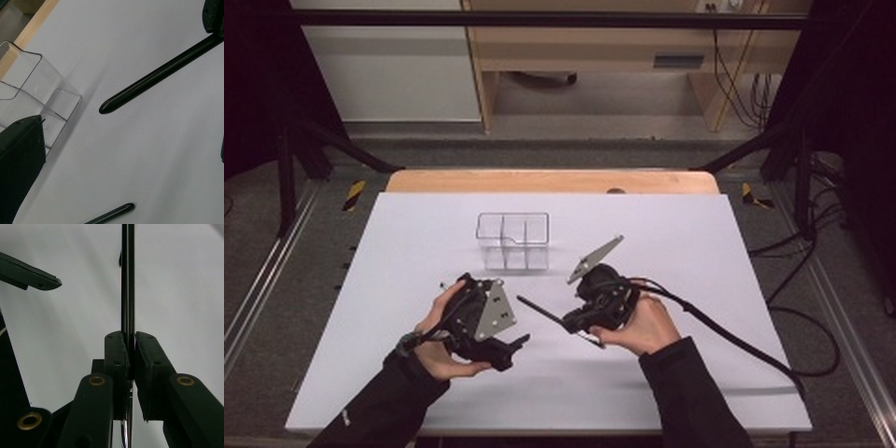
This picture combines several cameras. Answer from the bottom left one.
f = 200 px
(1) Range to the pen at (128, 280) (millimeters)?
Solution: about 89 millimeters
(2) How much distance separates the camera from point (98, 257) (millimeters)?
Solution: about 252 millimeters
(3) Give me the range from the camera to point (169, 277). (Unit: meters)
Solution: about 0.226 meters
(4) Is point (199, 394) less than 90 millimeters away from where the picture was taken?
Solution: yep
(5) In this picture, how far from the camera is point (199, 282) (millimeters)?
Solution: about 218 millimeters
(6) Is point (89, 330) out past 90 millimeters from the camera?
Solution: yep
